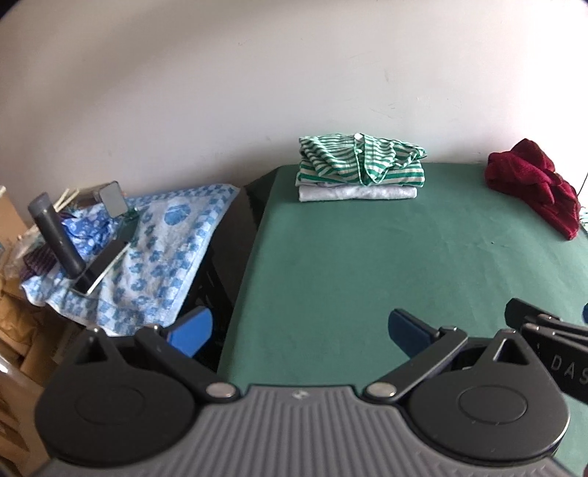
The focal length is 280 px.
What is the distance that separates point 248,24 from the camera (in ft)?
1.585

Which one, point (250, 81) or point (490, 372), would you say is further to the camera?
point (250, 81)

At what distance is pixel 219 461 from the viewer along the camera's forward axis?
37mm

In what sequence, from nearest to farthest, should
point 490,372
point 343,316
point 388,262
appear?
point 490,372 → point 343,316 → point 388,262

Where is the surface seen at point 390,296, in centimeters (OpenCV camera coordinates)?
(11.8, 7.0, 35.2)

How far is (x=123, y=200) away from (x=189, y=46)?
0.424 meters

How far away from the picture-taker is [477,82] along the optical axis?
0.496 m

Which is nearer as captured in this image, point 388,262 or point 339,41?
point 388,262

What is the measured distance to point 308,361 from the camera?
29.4 centimetres

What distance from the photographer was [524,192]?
18.85 inches

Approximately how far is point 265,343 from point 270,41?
2.077ft

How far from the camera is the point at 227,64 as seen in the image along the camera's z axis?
55.1 cm

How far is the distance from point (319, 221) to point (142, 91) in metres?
0.634

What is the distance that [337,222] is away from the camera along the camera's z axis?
1.584 feet

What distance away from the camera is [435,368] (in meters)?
0.069

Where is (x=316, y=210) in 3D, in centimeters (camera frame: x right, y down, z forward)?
(2.5, -6.5, 51.5)

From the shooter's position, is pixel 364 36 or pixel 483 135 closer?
pixel 364 36

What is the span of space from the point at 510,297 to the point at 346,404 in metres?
0.400

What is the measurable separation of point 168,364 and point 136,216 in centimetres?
63.4

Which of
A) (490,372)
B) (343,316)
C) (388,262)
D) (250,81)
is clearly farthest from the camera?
(250,81)

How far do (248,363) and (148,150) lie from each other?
0.720 m

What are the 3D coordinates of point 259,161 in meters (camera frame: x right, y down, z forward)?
(-0.118, -0.224, 0.706)

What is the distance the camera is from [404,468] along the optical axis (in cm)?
3.5
